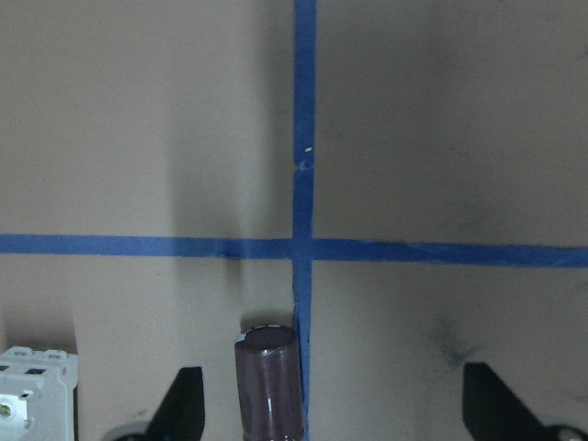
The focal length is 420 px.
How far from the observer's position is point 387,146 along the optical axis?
0.654 feet

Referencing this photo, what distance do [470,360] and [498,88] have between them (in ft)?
0.439

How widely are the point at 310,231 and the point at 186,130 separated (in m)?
0.076

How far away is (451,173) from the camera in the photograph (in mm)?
201

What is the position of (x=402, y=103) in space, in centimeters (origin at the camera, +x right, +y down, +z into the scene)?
(4.8, -5.4, 19.6)

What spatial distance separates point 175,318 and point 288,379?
66 mm

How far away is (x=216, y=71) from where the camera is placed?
0.642 ft

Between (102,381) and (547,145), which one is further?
(102,381)

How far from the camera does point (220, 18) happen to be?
19.2 centimetres

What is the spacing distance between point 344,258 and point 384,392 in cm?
7.5

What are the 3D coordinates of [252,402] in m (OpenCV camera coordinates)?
(-0.021, 0.084, 0.194)

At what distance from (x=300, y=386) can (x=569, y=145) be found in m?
0.176

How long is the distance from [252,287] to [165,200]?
2.35 inches

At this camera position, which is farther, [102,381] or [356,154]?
[102,381]

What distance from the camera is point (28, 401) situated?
0.180 metres

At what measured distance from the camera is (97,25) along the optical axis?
0.635 feet

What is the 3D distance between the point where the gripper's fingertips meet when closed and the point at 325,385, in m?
0.066

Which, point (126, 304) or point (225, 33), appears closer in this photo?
point (225, 33)

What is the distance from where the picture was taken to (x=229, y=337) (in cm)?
21.7

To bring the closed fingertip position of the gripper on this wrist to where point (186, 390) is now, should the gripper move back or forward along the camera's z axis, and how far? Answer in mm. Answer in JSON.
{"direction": "back", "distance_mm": 32}

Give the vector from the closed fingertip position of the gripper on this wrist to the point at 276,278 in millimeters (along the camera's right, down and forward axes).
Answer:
(-23, -29, 51)

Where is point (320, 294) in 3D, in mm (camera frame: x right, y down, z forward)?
(11, 37, 212)

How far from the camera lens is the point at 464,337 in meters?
0.214

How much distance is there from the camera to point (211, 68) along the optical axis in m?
0.196

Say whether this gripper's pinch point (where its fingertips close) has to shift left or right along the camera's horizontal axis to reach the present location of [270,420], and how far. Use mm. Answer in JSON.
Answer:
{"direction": "left", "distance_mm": 24}
